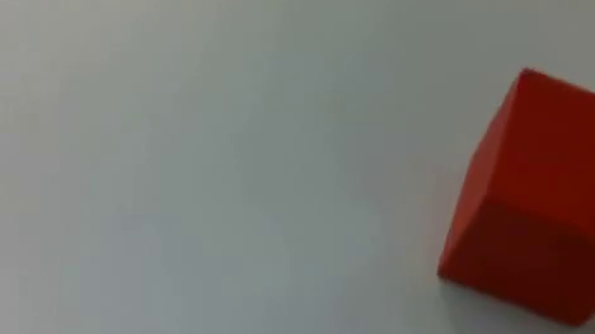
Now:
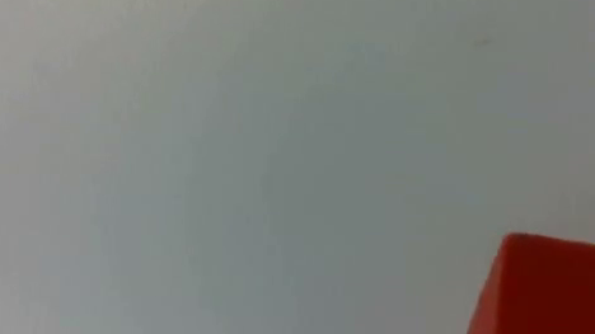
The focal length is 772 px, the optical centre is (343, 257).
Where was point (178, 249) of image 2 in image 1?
[210, 60]
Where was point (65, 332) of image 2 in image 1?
[133, 94]
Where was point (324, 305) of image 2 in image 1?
[299, 110]
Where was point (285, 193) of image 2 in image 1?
[283, 41]
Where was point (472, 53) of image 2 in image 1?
out of view
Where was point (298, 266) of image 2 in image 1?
[286, 84]
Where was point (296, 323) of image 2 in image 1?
[281, 117]
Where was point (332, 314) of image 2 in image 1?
[303, 116]
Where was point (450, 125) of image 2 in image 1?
[395, 21]
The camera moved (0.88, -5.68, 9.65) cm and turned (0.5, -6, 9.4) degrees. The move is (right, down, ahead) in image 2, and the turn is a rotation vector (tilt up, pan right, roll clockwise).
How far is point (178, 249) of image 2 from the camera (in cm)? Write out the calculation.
Same point in image 1: (210, 60)
Lens distortion: small
Corrected for the turn = (210, 60) rotated by (-0.5, 6, -9.4) degrees = (263, 87)
Parallax in y = 87 − 249 = -162 px
Pixels from centre = 87 − 257 = -170 px
Depth = (focal length × move down − pixels from centre × move ahead) / parallax = (772 × (-5.68) − (-170) × 9.65) / (-162) = (-4384.96 − (-1640.5)) / (-162) = -2744.46 / (-162) = 16.9 cm
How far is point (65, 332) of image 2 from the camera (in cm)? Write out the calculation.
Same point in image 1: (133, 94)
Lens distortion: small
Corrected for the turn = (133, 94) rotated by (-0.5, 6, -9.4) degrees = (195, 134)
Parallax in y = 134 − 332 = -198 px
Pixels from centre = 134 − 257 = -123 px
Depth = (focal length × move down − pixels from centre × move ahead) / parallax = (772 × (-5.68) − (-123) × 9.65) / (-198) = (-4384.96 − (-1186.95)) / (-198) = -3198.01 / (-198) = 16.2 cm
